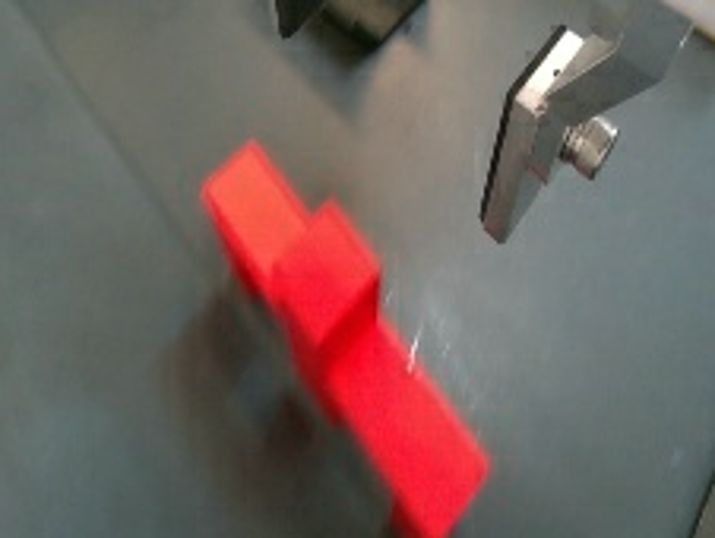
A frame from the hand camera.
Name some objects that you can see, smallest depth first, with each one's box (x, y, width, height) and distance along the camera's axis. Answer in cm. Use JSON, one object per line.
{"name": "red plastic block", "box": [272, 203, 108, 180], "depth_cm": 18.3}
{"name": "red plastic block", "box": [202, 142, 105, 162], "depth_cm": 23.4}

